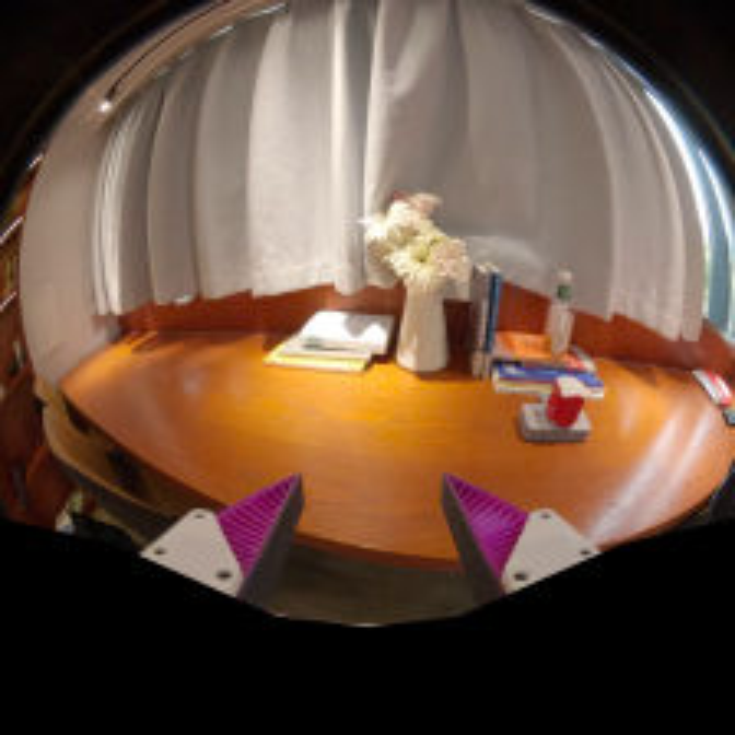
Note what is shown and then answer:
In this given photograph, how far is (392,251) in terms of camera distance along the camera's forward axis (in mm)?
517

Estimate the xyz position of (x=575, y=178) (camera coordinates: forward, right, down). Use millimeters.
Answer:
(430, 509, -461)

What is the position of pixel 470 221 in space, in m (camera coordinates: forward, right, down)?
(0.632, 0.262, -0.370)

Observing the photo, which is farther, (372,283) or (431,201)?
(372,283)

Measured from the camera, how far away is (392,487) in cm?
37.5

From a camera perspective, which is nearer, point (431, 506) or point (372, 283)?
point (431, 506)

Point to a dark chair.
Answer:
(83, 487)

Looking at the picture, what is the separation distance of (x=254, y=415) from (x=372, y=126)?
652 mm

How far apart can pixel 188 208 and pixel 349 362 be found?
29.51 inches

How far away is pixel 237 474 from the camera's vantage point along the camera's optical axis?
0.399 meters

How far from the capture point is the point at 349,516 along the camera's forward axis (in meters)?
0.335

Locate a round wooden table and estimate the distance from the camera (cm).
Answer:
[296,428], 50.0 cm

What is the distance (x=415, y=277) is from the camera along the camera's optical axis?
0.495 meters

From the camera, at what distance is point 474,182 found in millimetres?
571

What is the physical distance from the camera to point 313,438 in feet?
1.562

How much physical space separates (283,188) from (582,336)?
2.975ft

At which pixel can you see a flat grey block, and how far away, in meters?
(552, 424), 0.406 meters

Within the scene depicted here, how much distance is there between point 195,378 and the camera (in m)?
0.690

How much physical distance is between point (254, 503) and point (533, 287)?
0.748 meters

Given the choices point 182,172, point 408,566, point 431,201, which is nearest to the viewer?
point 408,566

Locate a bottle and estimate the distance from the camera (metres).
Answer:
[562,306], 0.516 metres

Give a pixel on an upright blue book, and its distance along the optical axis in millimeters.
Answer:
(487, 319), 548 millimeters
